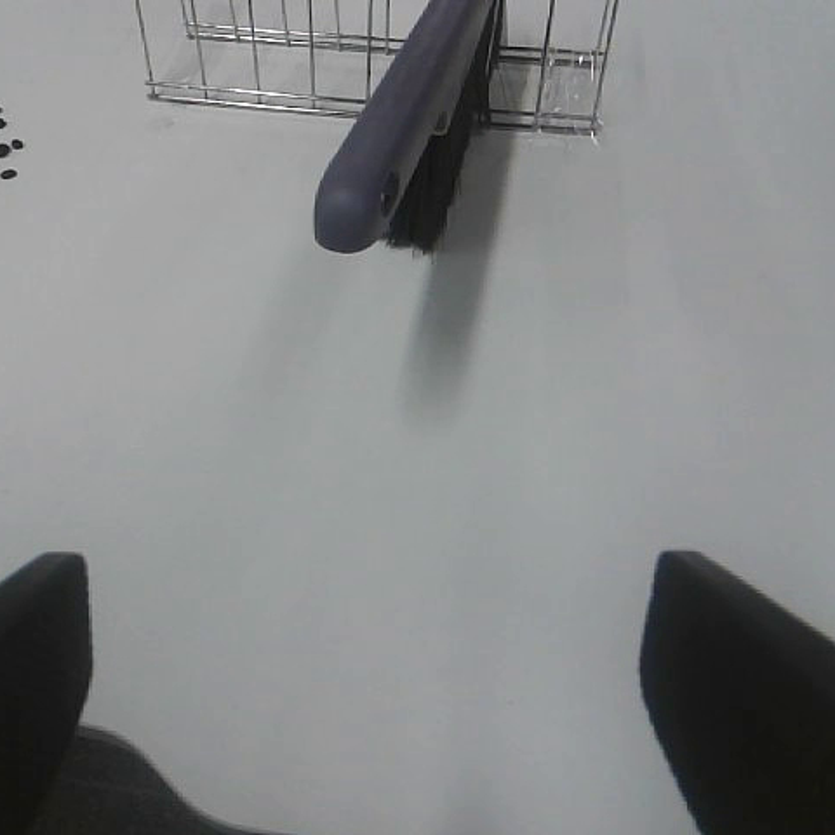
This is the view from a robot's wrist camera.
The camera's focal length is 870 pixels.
End effector frame, image vertical: up or down toward the brush handle near (360, 190)? Up.
Tool tip moves 50 centimeters along its heading. Still short of the brush handle near (360, 190) afterwards? Reply YES or NO. NO.
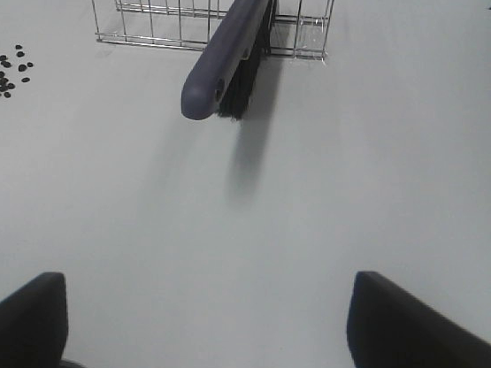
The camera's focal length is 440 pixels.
End effector frame, image vertical: up or down toward the brush handle near (230, 44)? Up.
Tool tip moves 22 centimeters along its heading. Still short of the brush handle near (230, 44) afterwards? Reply YES or NO. YES.
